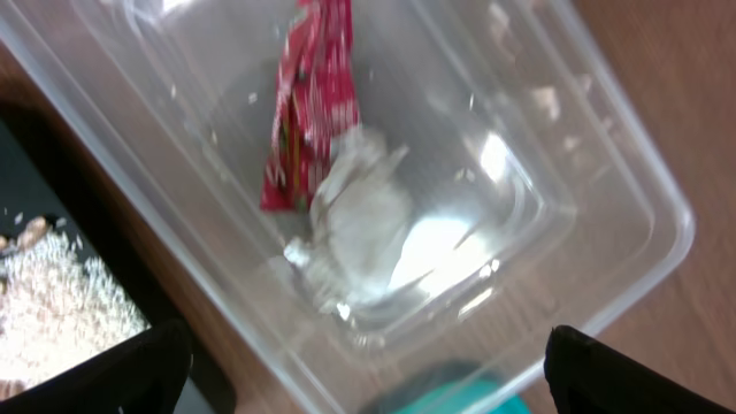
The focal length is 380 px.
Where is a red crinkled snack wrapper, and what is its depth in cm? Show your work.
Pixel: (307, 104)
Endpoints: (276, 101), (357, 112)
Apparent size = sqrt((357 - 276)**2 + (112 - 101)**2) = 82 px
True size ~ 5.2 cm
Depth = focal length * true size / apparent size = 380 * 5.2 / 82 = 24.1 cm
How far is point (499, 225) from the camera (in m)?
0.265
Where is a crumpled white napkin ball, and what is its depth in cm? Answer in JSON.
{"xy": [358, 213], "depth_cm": 25.7}
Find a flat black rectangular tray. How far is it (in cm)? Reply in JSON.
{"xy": [33, 207], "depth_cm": 24.2}
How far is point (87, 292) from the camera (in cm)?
24.9
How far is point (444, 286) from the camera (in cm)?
26.7
